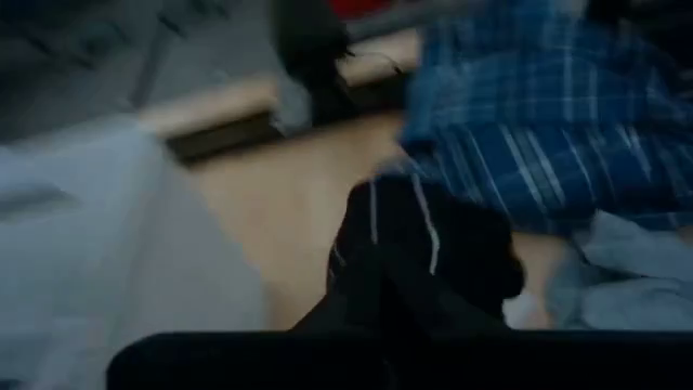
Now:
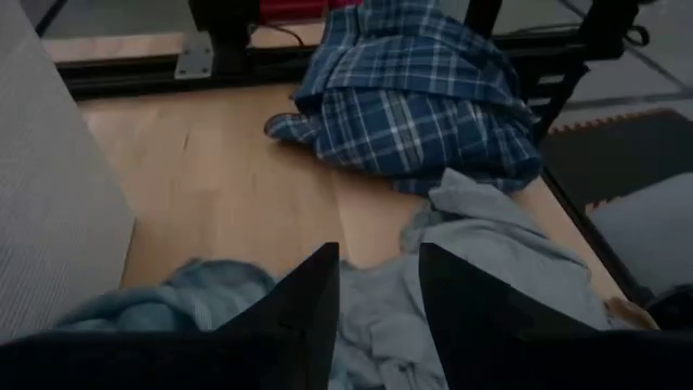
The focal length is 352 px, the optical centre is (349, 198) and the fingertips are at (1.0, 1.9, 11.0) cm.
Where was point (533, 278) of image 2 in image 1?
out of view
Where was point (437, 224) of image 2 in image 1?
[596, 286]
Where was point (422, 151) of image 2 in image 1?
[563, 193]
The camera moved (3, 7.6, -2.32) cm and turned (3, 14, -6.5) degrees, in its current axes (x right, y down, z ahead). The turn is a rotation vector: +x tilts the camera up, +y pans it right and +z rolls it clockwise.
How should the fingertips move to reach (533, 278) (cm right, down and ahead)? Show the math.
In image 1: out of view, so can't triangulate
Depth ≈ 26.3 cm
Right of the camera ≈ 13.9 cm
Down from the camera ≈ 6.1 cm
From the fingertips = (right, down, depth) − fingertips = (13.9, 6.1, 26.3) − (1.0, 1.9, 11.0) = (12.9, 4.2, 15.3) cm
Is that point where the fingertips would close? no
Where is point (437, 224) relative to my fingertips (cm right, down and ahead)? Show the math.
In image 1: (596, 286)
Lens distortion: small
Corrected for the turn = (596, 286) rotated by (-3, -14, 6.5) degrees = (477, 314)
Shift in y = 314 − 224 = 90 px
Pixels from centre = 314 − 198 = 116 px
Depth = (focal length × move down − pixels from centre × move ahead) ÷ shift = (352 × 7.6 − 116 × (-2.32)) ÷ 90 = (2675.2 − (-269.12)) ÷ 90 = 2944.32 ÷ 90 = 32.7 cm
Right of the camera = (x − centre x) × depth ÷ focal length = (437 − 349) × 32.7 ÷ 352 = 8.2 cm
Down from the camera = (y − centre y) × depth ÷ focal length = (224 − 198) × 32.7 ÷ 352 = 2.4 cm
From the fingertips = (right, down, depth) − fingertips = (8.2, 2.4, 32.7) − (1.0, 1.9, 11.0) = (7.2, 0.5, 21.7) cm
Is that point where the fingertips would close? no
